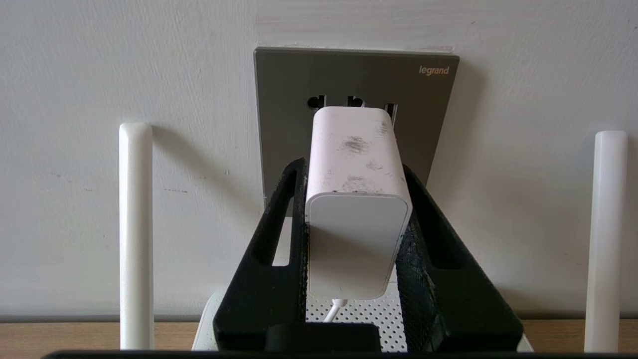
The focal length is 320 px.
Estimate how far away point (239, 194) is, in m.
0.18
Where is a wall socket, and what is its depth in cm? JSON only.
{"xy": [279, 100], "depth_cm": 14.5}
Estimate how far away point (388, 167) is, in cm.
10.0
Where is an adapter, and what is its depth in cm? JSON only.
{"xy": [356, 200], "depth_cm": 9.3}
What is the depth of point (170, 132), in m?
0.16
